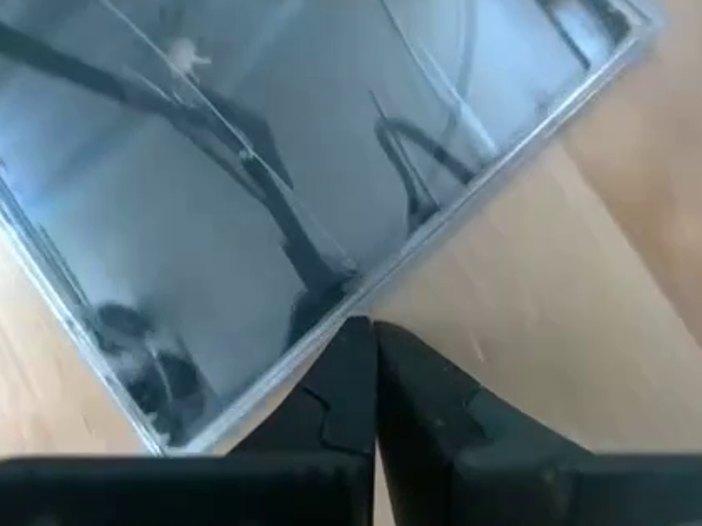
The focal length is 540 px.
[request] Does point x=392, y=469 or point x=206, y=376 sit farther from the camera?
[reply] point x=206, y=376
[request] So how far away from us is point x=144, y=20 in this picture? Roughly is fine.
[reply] 112 millimeters
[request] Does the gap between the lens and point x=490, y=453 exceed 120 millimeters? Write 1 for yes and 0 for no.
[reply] 0
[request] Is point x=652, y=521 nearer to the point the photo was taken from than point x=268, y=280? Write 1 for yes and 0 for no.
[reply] 1
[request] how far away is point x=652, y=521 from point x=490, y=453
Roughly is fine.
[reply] 24 millimeters
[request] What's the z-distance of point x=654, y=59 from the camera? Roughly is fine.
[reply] 83 millimeters
